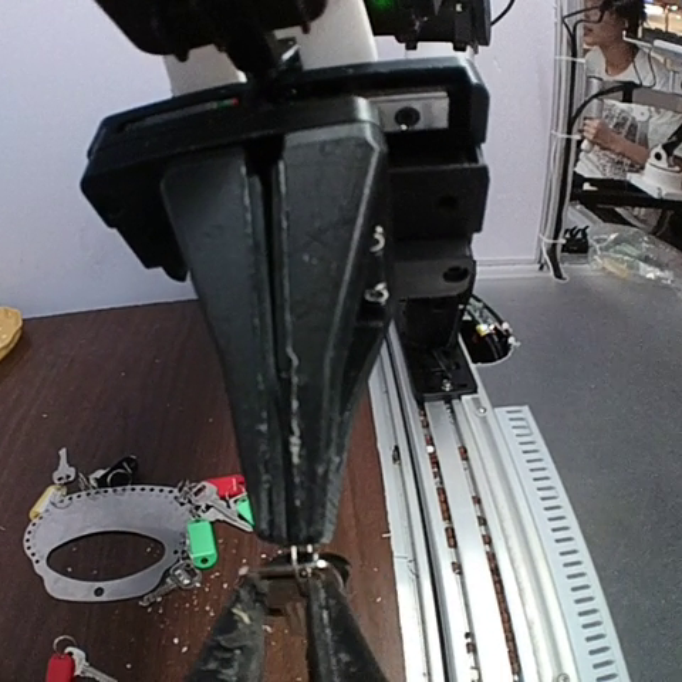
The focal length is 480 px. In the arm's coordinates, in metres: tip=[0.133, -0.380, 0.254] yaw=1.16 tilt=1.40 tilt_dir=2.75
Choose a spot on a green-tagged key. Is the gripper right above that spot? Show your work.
Green-tagged key: at (202, 543)
Going straight down, the gripper lands at: (285, 599)
Gap right in the image ≈ -0.100 m
Gap up in the image ≈ 0.169 m
Image right, in the arm's axes = (cos(yaw), sin(yaw)) = (cos(1.16), sin(1.16)) = (0.399, 0.917)
Image up, in the arm's axes = (-sin(yaw), cos(yaw)) = (-0.917, 0.399)
Move = gap right × image right + gap up × image up = -0.100 × (0.399, 0.917) + 0.169 × (-0.917, 0.399) = (-0.195, -0.024) m
Target = tip + move = (0.133, -0.380) + (-0.195, -0.024) = (-0.062, -0.404) m
Distance to move = √((-0.195)² + (-0.024)²) = 0.196 m
Lined up (within 0.02 m)? 0.196 ≥ 0.02, so no
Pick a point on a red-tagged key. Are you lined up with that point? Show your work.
Red-tagged key: at (60, 661)
Going straight down, the gripper lands at: (285, 599)
Gap right in the image ≈ -0.204 m
Gap up in the image ≈ 0.054 m, after correcting for the viewing angle (in raw pixels, the point is below the landing spot)
Image right, in the arm's axes = (cos(yaw), sin(yaw)) = (cos(1.16), sin(1.16)) = (0.399, 0.917)
Image up, in the arm's axes = (-sin(yaw), cos(yaw)) = (-0.917, 0.399)
Move = gap right × image right + gap up × image up = -0.204 × (0.399, 0.917) + 0.054 × (-0.917, 0.399) = (-0.131, -0.166) m
Target = tip + move = (0.133, -0.380) + (-0.131, -0.166) = (0.002, -0.546) m
Distance to move = √((-0.131)² + (-0.166)²) = 0.211 m
Lined up (within 0.02 m)? 0.211 ≥ 0.02, so no
